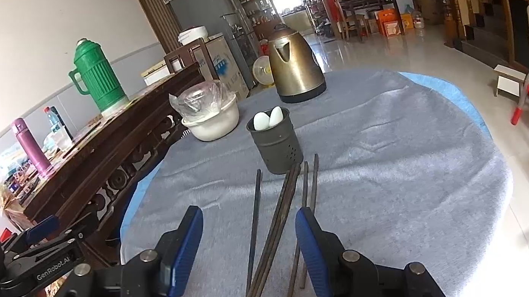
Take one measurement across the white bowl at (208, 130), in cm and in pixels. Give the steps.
Physical span ≈ 15.0 cm
Edges: (192, 133), (238, 110)
Span in the image = √((238 - 192)² + (133 - 110)²) = 51 px
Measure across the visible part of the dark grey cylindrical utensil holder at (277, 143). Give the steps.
Physical span ≈ 7.0 cm
Edges: (258, 149), (296, 136)
Span in the image = √((296 - 258)² + (149 - 136)²) = 40 px
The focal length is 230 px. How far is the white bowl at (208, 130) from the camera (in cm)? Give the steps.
Distance = focal length × physical span / span in the image = 230 × 15.0 / 51 = 67.6 cm
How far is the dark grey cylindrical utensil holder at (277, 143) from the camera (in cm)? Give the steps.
Distance = focal length × physical span / span in the image = 230 × 7.0 / 40 = 40.2 cm
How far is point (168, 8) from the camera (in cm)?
261.7
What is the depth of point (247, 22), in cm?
361.7
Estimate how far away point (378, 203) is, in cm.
27.9
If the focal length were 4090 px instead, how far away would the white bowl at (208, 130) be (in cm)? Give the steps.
Distance = focal length × physical span / span in the image = 4090 × 15.0 / 51 = 1202.9 cm
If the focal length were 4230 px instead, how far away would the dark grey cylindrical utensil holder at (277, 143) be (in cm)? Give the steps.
Distance = focal length × physical span / span in the image = 4230 × 7.0 / 40 = 740.2 cm
